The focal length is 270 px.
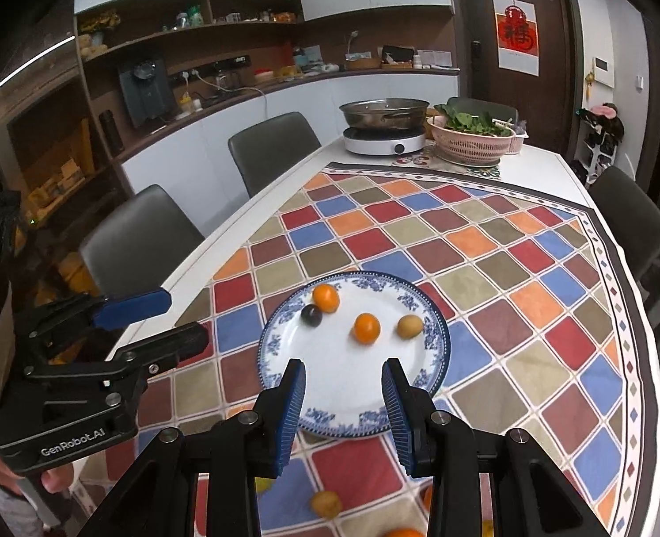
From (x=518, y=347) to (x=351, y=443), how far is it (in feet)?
0.72

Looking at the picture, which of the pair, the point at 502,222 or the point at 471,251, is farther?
the point at 502,222

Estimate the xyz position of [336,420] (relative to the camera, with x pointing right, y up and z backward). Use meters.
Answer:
(0.005, -0.145, -0.232)

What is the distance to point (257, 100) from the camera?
1168 mm

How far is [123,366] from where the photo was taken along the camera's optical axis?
0.09m

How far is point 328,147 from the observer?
2.900 feet

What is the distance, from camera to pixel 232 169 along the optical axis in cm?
115.5

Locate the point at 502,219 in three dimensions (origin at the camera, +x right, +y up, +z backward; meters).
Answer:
(0.323, 0.100, -0.437)

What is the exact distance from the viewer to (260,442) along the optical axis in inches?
2.68

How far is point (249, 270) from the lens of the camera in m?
0.45

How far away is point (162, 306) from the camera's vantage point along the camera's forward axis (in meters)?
0.16

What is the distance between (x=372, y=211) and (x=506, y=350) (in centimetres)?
34.7

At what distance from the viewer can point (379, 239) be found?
442mm

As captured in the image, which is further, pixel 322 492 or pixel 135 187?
pixel 135 187

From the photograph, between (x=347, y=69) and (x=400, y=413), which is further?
(x=347, y=69)

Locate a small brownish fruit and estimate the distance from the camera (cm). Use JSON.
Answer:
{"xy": [326, 504], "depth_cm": 16.2}

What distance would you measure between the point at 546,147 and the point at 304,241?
230.0cm

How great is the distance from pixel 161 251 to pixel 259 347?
0.66m
